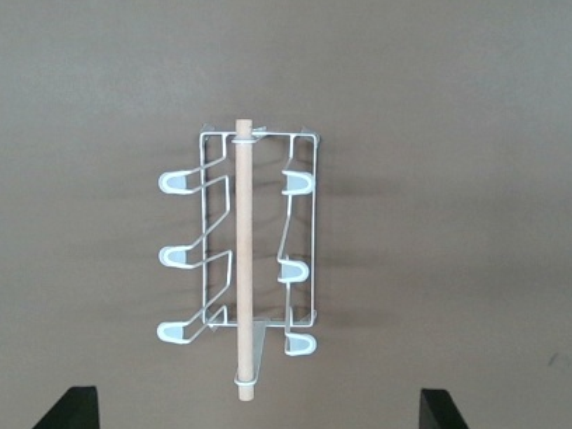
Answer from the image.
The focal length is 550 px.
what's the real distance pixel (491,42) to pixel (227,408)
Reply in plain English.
About 53.4 cm apart.
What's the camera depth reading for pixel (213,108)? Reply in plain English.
About 61.9 cm from the camera.
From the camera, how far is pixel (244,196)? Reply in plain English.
The depth is 45.6 cm.
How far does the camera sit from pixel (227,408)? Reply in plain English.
Its depth is about 68.0 cm.
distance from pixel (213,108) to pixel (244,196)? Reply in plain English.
About 20.0 cm.
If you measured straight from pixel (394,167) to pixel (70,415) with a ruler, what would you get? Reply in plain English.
Around 53.2 cm, point to point.
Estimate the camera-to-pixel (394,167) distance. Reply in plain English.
Roughly 62.3 cm.
